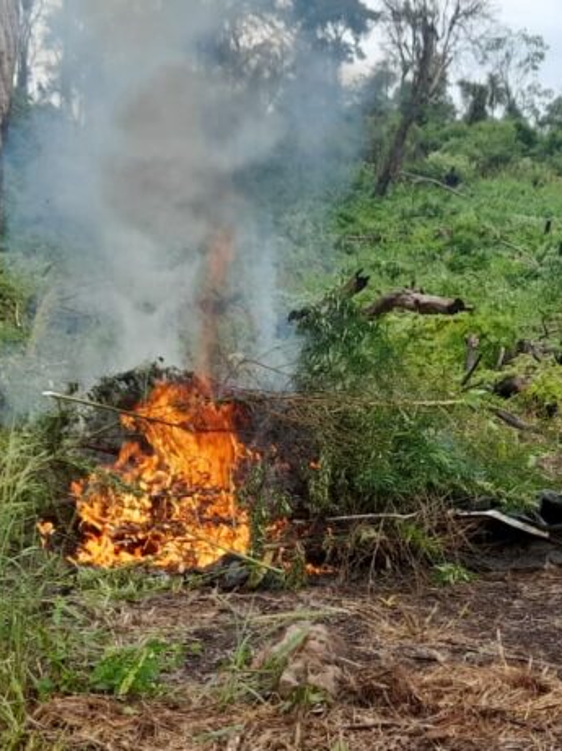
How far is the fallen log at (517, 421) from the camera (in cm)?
736.7
